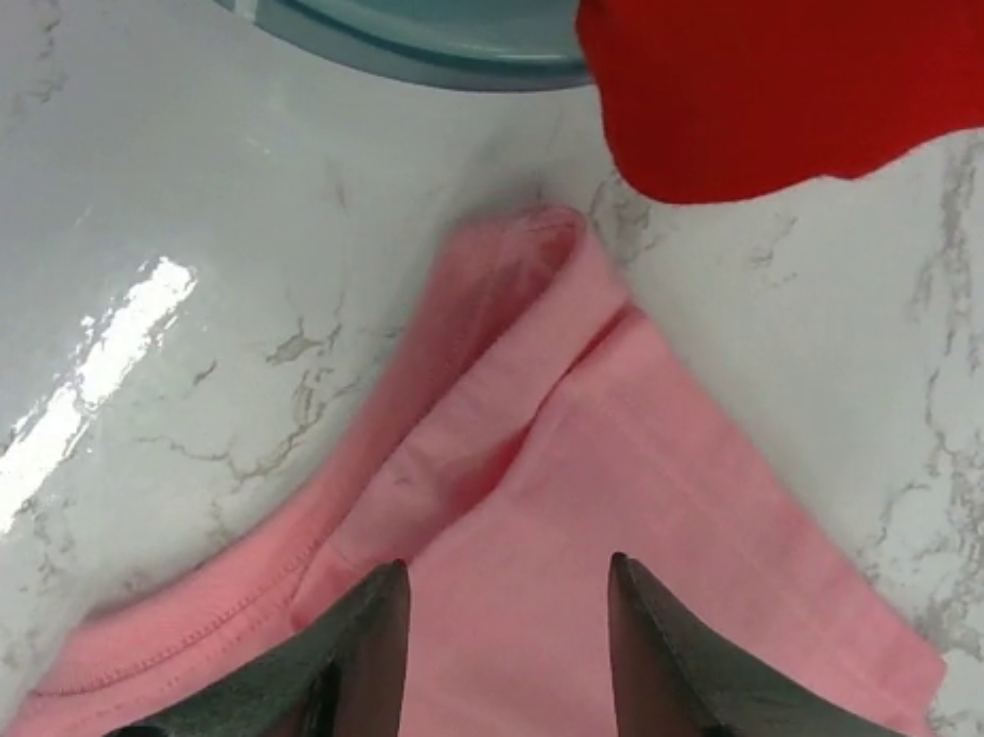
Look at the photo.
Exercise: find the lateral displacement from the fingertips to the pink cloth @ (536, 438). Answer in m.
Answer:
right 0.007 m
What is the forward (approach-axis) distance from the jaw tips to the pink cloth?
A: 0.055 m
B: 0.545 m
C: 0.254 m
D: 0.119 m
Answer:
A
